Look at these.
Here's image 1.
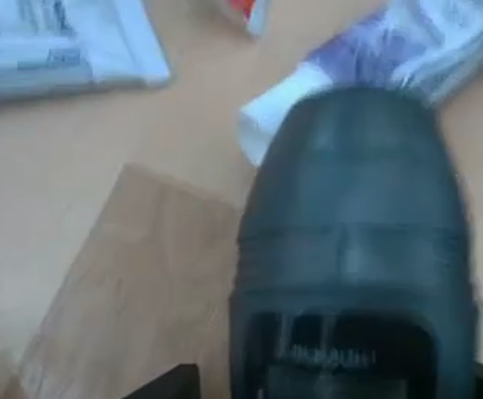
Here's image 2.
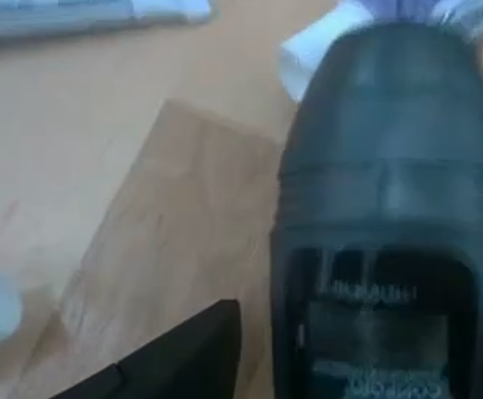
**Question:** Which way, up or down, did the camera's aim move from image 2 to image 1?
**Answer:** up

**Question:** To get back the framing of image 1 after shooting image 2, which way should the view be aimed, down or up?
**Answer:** up

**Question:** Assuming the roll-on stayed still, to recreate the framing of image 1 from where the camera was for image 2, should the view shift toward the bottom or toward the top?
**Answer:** toward the top

